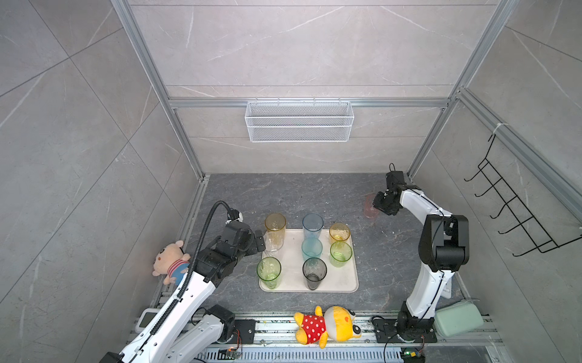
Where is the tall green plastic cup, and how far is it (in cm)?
(269, 272), 85.1 cm
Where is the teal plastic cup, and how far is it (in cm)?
(311, 247), 91.7 cm
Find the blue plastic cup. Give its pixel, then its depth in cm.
(313, 223), 90.5 cm
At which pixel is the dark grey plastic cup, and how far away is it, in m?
(315, 270), 0.719 m
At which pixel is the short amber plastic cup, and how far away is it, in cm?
(339, 232), 97.1 cm
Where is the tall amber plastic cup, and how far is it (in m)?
(275, 230), 0.852 m
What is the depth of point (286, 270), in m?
0.888
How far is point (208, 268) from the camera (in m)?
0.497
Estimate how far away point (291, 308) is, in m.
0.801
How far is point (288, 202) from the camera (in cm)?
111.2
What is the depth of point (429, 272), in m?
0.563
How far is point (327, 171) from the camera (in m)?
1.265
